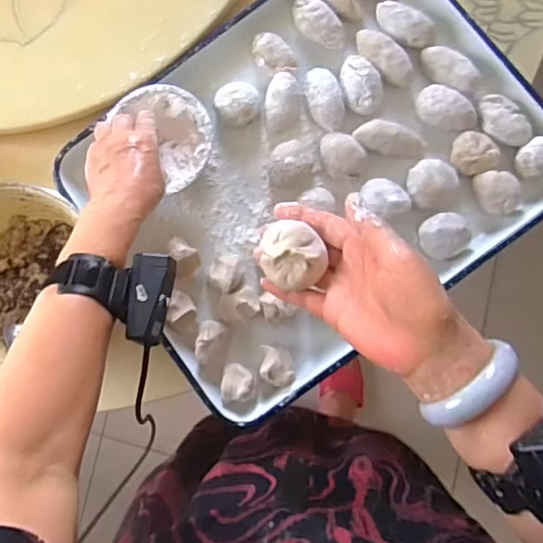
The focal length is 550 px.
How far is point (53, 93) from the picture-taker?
0.569 metres

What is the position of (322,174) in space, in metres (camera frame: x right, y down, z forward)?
(0.052, -0.109, 0.599)

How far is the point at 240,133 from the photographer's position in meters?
0.598

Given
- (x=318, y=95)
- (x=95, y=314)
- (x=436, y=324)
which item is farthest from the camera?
(x=318, y=95)

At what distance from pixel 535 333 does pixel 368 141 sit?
1.133 meters

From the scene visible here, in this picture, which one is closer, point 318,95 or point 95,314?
point 95,314

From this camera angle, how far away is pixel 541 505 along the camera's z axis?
1.124 feet

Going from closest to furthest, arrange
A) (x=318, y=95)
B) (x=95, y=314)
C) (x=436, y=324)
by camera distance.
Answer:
(x=436, y=324) → (x=95, y=314) → (x=318, y=95)

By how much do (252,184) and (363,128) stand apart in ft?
0.432

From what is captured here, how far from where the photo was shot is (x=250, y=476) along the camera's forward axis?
1.883 ft

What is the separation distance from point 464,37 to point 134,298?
0.445 metres

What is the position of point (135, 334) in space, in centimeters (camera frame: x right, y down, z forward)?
(-10.7, 4.6, 42.5)

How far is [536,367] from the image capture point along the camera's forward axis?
5.112ft

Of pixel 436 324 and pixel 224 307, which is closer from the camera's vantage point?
pixel 436 324

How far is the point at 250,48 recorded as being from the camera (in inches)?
23.23

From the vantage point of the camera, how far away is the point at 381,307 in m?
0.389

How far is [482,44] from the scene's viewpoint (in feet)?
1.920

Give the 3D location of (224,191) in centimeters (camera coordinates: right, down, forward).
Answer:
(-5.5, -9.2, 60.4)

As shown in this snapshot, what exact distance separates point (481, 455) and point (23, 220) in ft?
1.624

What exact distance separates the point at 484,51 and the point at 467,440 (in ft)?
1.339

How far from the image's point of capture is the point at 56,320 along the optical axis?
1.297 feet

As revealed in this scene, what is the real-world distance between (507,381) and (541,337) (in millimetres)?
1274
